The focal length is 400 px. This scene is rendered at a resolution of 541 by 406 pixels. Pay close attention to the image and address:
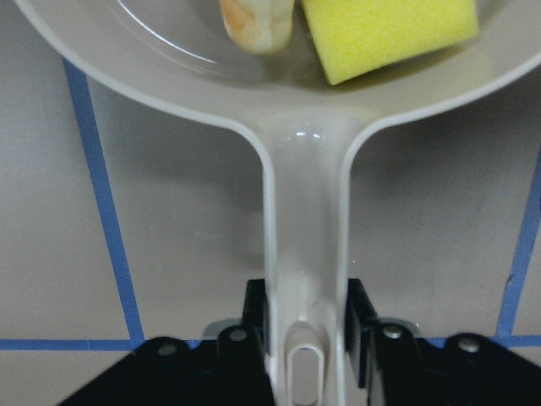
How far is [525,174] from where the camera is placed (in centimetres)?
20.8

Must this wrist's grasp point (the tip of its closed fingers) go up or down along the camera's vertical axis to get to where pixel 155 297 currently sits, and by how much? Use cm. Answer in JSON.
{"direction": "down", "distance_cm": 2.1}

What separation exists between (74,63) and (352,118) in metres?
0.101

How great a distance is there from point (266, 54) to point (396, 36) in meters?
0.060

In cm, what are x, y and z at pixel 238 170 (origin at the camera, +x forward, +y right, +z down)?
(21.1, -2.1, -1.7)

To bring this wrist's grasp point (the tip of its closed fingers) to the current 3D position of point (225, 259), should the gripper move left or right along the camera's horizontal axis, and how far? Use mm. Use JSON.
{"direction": "left", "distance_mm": 42}

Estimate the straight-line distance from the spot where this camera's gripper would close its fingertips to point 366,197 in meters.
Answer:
0.079

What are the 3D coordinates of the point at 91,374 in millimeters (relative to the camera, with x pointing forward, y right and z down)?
(274, -129, 120)

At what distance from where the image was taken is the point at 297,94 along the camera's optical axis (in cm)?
18.2

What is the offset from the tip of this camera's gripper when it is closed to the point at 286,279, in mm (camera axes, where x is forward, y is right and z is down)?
(3, -8, -7)

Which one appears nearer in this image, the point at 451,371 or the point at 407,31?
the point at 451,371

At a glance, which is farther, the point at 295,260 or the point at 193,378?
the point at 295,260

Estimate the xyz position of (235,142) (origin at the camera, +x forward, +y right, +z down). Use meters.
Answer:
(0.205, -0.022, -0.031)

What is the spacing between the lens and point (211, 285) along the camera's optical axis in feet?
0.792

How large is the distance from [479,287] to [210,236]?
0.535 ft

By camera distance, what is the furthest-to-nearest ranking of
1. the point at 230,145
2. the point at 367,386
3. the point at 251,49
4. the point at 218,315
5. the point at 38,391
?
the point at 38,391
the point at 218,315
the point at 230,145
the point at 251,49
the point at 367,386

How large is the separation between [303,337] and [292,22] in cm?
13.5

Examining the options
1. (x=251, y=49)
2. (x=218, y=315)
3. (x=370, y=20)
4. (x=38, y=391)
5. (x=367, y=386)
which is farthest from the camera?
(x=38, y=391)

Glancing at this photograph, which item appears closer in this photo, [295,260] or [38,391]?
[295,260]

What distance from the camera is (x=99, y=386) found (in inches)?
3.46

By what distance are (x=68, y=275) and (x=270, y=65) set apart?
17.4cm

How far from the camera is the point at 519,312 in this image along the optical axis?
244 millimetres

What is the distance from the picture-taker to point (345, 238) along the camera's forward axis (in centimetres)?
15.5

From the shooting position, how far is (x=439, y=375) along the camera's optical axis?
8.8 centimetres

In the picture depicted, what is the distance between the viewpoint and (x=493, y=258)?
9.01 inches

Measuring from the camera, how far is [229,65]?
185 mm

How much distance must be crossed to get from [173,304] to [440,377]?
0.191 m
